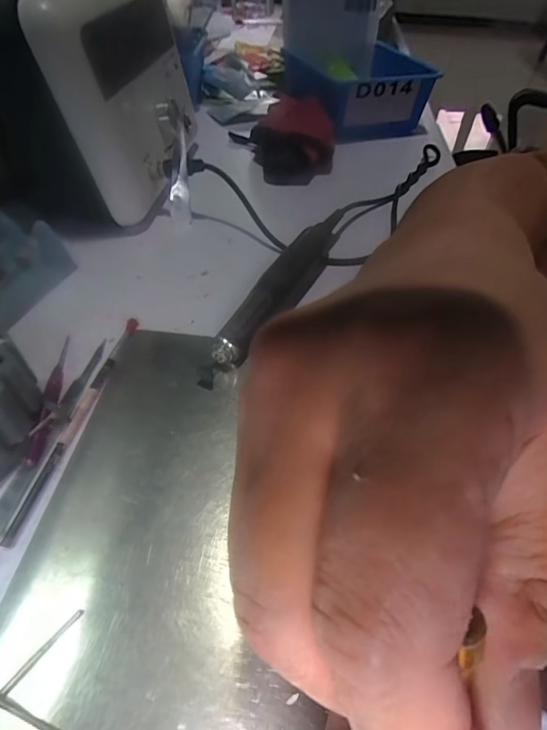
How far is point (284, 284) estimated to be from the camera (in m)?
0.299

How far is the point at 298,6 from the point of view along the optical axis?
1.957ft

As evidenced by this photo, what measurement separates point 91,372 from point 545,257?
29.4 cm

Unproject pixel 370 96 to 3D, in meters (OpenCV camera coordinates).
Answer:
(0.120, -0.331, 0.520)

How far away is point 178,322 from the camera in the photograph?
11.66 inches

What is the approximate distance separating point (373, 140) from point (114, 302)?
0.424 m

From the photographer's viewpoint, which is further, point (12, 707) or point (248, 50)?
point (248, 50)

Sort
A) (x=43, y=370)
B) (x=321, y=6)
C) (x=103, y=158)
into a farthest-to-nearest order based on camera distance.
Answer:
(x=321, y=6) → (x=103, y=158) → (x=43, y=370)

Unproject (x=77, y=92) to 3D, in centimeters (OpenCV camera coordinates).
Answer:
(-14.2, -19.6, 30.1)

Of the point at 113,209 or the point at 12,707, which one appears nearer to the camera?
the point at 12,707

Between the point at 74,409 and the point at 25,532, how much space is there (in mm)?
70

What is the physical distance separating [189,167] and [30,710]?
15.02 inches

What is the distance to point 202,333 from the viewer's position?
287mm

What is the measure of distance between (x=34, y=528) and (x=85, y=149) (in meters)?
0.281

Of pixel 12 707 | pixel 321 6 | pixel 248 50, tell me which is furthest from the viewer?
pixel 248 50

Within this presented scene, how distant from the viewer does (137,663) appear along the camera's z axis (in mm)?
157

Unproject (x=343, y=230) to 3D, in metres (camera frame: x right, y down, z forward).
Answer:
(0.067, -0.129, 0.398)

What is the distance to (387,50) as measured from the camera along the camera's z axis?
0.618 metres

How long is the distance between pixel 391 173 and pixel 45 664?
2.139 feet

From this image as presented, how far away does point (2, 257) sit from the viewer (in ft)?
1.026

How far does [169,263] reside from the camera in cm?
34.5

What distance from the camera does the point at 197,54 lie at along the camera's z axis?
23.48 inches

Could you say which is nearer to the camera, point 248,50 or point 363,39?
point 363,39
